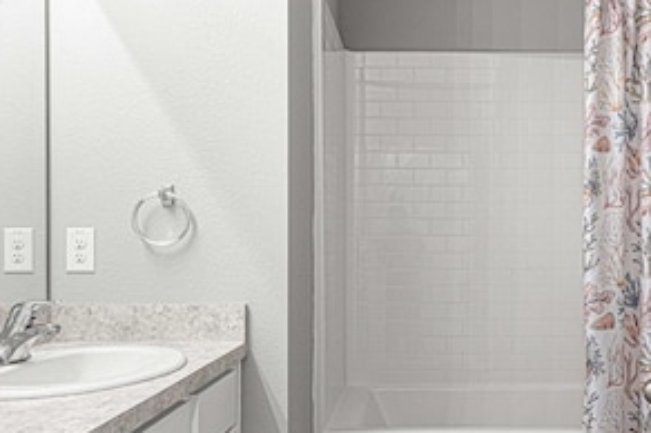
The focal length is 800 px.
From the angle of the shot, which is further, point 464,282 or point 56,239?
point 464,282

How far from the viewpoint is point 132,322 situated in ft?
7.23

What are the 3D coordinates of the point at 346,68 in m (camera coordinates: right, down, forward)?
(0.10, -0.64, 3.48)

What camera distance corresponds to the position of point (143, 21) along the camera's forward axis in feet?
7.33

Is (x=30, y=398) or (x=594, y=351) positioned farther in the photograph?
(x=594, y=351)

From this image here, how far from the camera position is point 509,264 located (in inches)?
138

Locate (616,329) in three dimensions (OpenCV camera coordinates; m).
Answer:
(0.92, 0.36, 2.44)

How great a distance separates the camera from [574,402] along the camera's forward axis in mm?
3368

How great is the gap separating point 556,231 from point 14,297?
2259mm

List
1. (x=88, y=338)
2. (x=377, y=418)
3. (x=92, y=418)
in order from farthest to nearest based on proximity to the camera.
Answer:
(x=377, y=418) → (x=88, y=338) → (x=92, y=418)

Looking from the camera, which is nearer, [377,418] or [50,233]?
[50,233]

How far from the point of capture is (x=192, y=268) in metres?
2.19

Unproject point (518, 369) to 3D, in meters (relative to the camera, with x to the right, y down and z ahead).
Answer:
(0.86, 0.68, 3.47)

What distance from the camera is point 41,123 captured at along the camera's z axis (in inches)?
88.4

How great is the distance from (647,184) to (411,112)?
133 centimetres

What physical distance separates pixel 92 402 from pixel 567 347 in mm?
2558

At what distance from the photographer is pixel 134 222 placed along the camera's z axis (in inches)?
86.9

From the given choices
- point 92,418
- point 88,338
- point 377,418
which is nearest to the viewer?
point 92,418

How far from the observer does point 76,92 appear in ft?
7.43

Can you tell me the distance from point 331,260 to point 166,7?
3.61ft

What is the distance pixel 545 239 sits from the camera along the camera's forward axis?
137 inches

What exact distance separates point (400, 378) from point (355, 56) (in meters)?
1.43

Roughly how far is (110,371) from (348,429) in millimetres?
998
